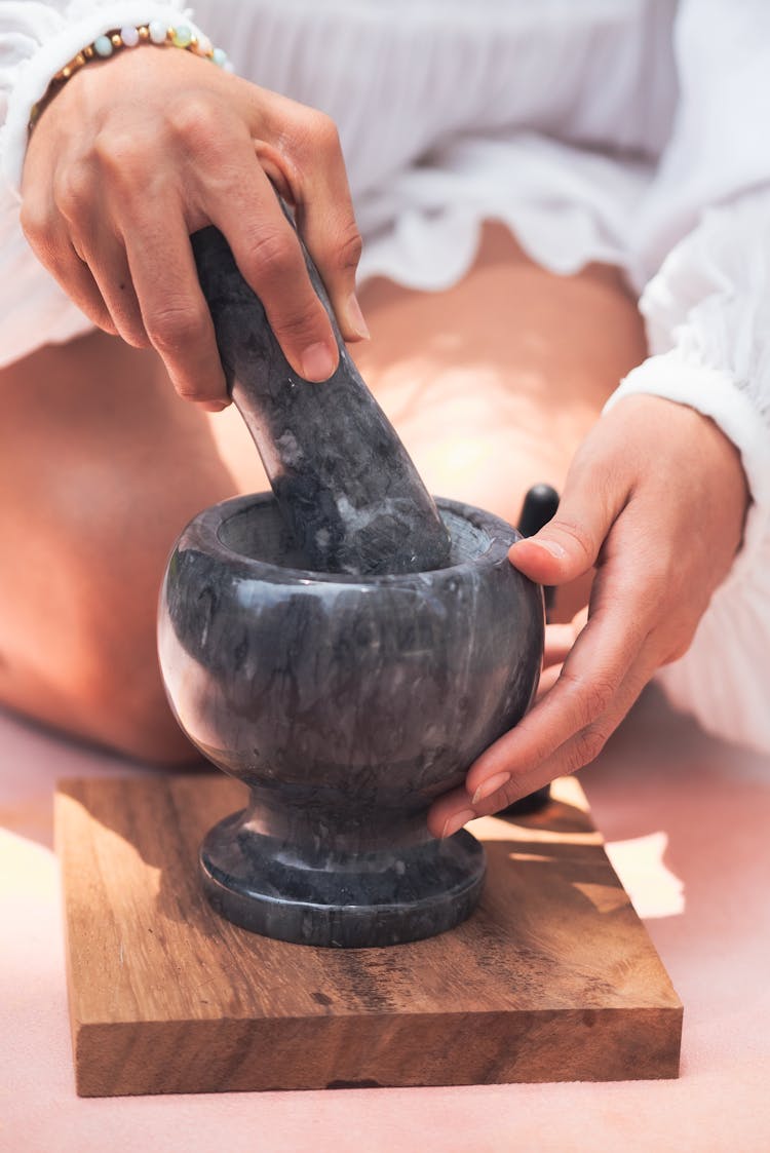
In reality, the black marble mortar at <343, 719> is 5 inches wide.
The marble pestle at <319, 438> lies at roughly 23 inches from the camera.
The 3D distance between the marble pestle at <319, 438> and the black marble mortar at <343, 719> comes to 3 inches.
